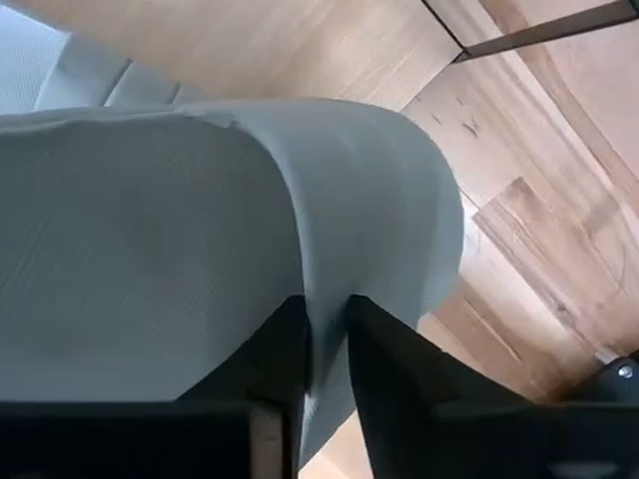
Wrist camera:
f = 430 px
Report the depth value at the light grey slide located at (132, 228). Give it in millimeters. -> 128
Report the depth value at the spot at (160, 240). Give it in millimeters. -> 130
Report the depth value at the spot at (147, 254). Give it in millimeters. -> 129
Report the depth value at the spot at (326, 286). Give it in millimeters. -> 104
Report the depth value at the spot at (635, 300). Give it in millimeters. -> 351
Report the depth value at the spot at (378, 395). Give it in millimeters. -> 79
